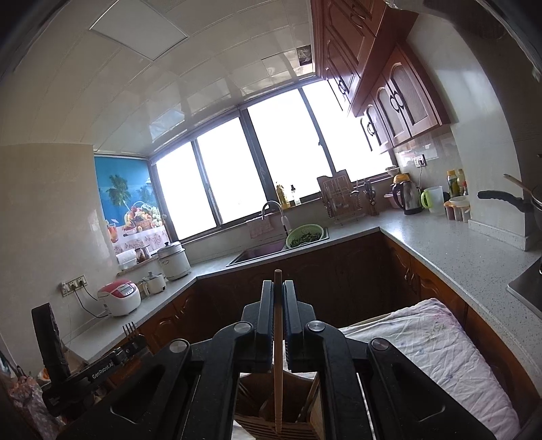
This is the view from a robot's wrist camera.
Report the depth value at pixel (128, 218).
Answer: 1767 millimeters
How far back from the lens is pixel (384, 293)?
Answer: 1276 millimeters
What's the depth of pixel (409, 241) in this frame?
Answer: 810 millimeters
